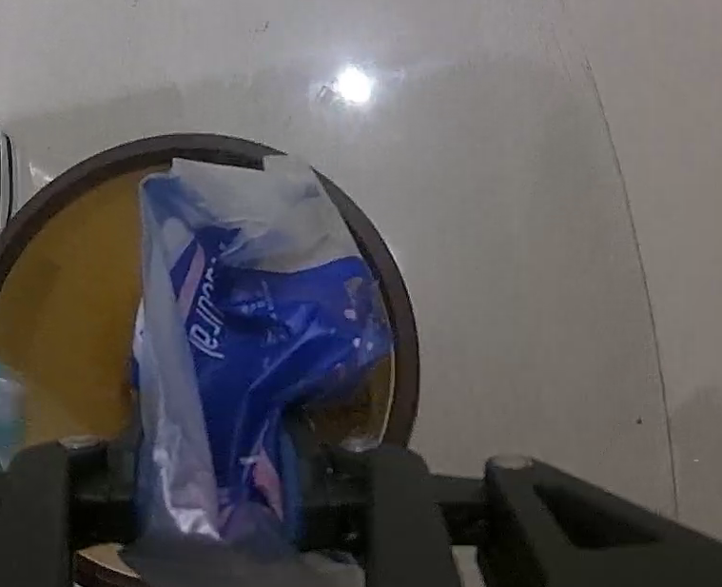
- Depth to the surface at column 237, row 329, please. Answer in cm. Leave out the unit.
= 12.8
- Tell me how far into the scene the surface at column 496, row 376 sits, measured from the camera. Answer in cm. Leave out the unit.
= 59.1
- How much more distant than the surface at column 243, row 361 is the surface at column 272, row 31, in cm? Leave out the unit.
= 53.6
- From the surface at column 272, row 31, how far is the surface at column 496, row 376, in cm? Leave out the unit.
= 38.8
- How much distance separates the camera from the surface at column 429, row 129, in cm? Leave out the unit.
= 63.7
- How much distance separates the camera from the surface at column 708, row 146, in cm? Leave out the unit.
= 62.9
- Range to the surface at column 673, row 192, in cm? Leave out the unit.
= 62.1
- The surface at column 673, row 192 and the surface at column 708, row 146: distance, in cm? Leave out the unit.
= 6.8
